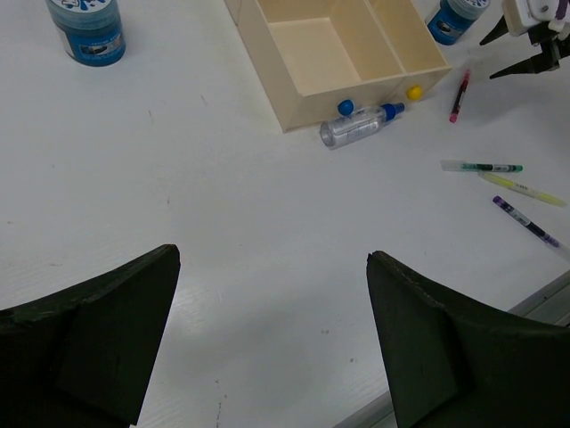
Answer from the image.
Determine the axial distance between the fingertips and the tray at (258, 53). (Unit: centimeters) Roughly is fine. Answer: 34
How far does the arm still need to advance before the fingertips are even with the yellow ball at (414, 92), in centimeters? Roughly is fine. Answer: 34
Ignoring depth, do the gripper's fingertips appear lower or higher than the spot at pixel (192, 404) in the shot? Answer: higher
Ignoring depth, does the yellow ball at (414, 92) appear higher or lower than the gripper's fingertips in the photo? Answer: higher
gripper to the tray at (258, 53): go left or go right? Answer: left
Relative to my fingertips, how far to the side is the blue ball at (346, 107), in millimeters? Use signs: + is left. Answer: -76
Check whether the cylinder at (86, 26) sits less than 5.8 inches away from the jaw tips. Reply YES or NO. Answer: NO
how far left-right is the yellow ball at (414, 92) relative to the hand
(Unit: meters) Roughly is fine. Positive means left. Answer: -0.17
